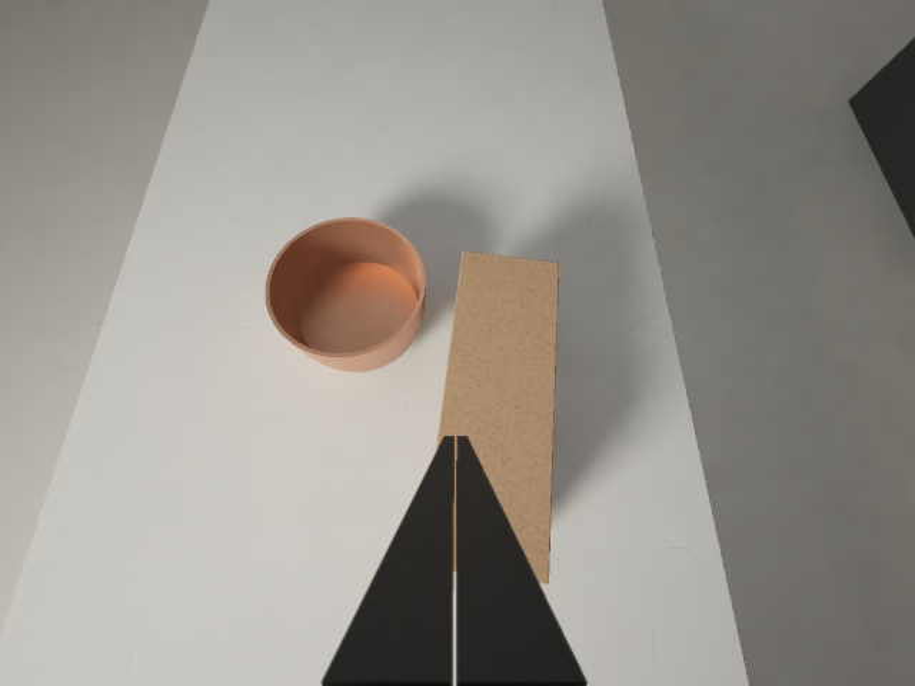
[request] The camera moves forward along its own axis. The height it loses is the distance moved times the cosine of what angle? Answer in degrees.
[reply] 20 degrees
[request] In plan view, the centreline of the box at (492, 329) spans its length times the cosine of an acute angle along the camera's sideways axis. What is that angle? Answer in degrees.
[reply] 83 degrees
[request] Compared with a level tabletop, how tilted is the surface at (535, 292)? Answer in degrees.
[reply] 0 degrees
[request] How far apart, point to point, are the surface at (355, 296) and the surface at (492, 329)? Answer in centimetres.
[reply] 15.9 centimeters
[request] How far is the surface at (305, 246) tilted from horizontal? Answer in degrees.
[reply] 88 degrees
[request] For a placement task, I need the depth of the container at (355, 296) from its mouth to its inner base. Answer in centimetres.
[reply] 5.5 centimeters
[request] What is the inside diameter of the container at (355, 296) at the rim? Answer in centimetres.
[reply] 11.5 centimeters
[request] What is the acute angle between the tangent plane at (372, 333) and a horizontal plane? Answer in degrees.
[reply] 0 degrees
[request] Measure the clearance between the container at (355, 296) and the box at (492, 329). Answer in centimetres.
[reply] 2.5 centimeters
